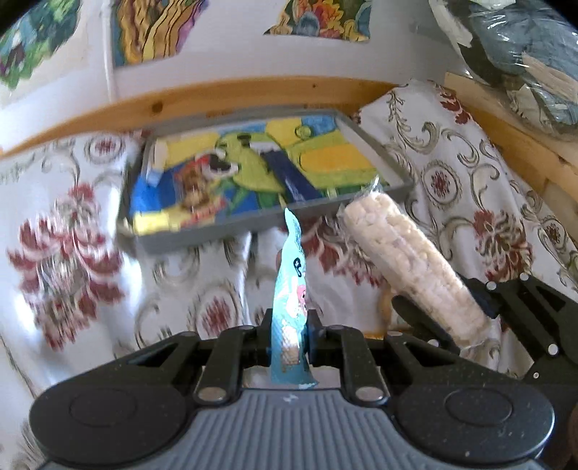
In camera coordinates, pixel column 346, row 276 has a depth of 29.1 cm.
Pixel column 411, row 415 and pixel column 214, row 120 sit about 48.3 cm from each other.
From where the picture was taken, pixel column 139, row 156 is about 35.0 cm away.
From where the picture was taken, pixel column 214, row 120 is about 41.7 cm away.
The camera's distance to pixel column 264, row 262 comes out to 28.9 cm.
